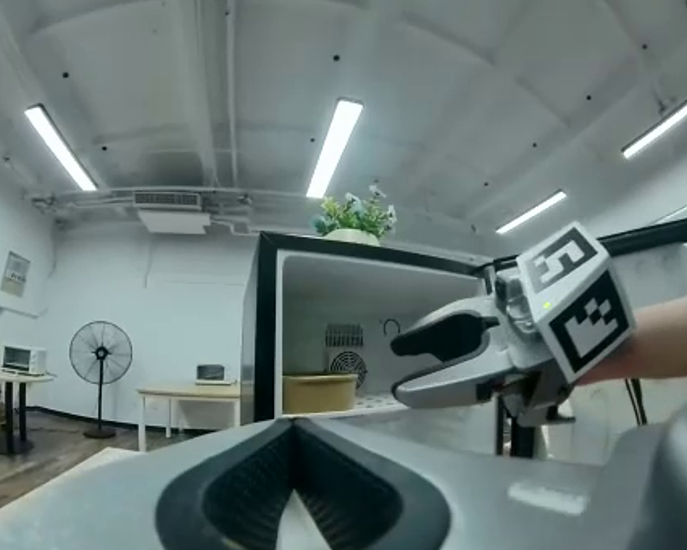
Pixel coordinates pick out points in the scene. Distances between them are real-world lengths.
Input: Work out how far point <266, 236> is from point <283, 154>.
Output: About 3.17 m.
Input: Depth estimate for point <266, 236>, please.
Output: About 0.28 m.
Input: At what distance from the camera does point <429, 144> appear?
Output: About 3.19 m.
Input: Distance of point <283, 154> from the lens?
Output: About 2.98 m.
Input: How far is point <244, 128> from where the picture was taken?
Output: About 2.47 m.
Input: depth from camera for point <271, 416>
Output: About 0.21 m.
